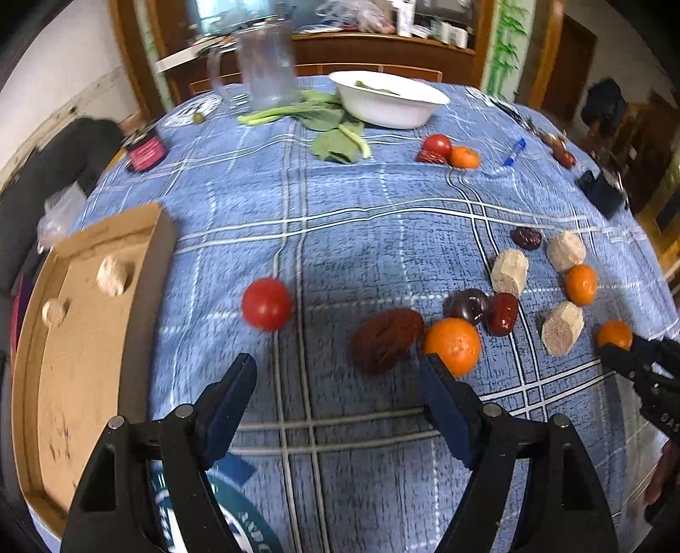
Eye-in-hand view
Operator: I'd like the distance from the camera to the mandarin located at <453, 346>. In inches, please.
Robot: around 4.8 in
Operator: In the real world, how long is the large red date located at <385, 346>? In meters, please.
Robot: around 0.042 m
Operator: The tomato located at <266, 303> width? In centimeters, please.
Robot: around 2.9 cm
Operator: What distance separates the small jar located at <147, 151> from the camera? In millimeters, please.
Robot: around 251 mm
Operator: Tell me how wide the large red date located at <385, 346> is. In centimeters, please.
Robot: around 2.6 cm
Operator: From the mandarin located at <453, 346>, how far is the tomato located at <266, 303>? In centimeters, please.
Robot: around 10.1 cm
